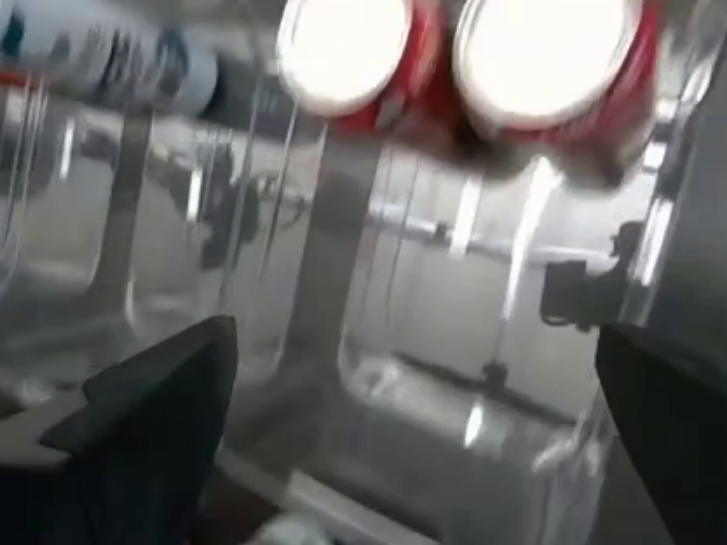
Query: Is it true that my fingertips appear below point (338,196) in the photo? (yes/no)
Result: yes
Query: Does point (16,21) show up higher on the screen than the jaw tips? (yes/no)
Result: yes
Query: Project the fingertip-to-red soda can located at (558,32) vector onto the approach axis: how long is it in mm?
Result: 77 mm
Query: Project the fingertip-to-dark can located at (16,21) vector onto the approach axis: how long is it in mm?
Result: 184 mm
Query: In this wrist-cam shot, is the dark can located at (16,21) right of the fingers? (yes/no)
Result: no
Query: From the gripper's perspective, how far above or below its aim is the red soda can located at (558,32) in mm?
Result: 54 mm up
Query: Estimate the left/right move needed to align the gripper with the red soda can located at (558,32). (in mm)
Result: 45 mm right
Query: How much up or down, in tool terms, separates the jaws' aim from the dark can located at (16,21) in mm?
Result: 58 mm up
